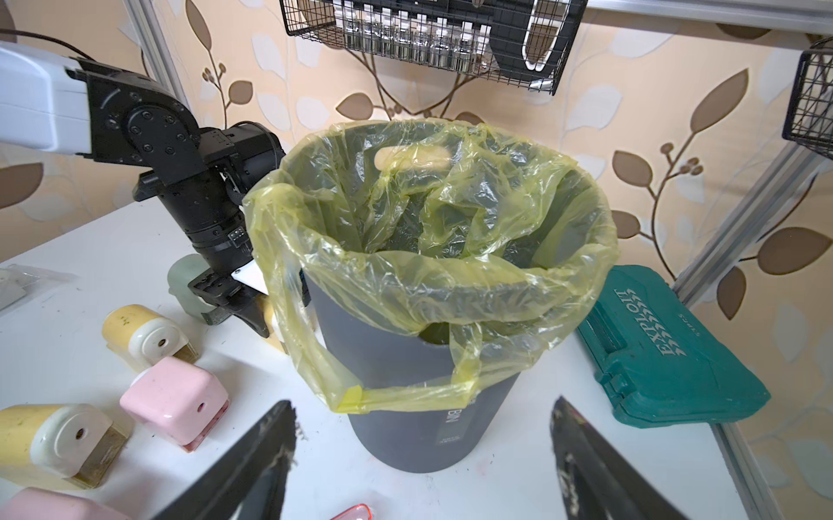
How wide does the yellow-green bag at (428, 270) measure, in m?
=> 0.206 m
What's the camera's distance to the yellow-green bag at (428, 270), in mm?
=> 128 mm
